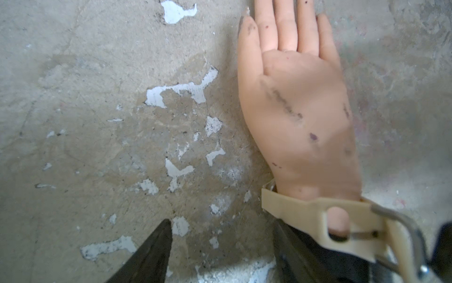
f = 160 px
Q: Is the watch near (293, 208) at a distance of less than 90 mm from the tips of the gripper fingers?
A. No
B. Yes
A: B.
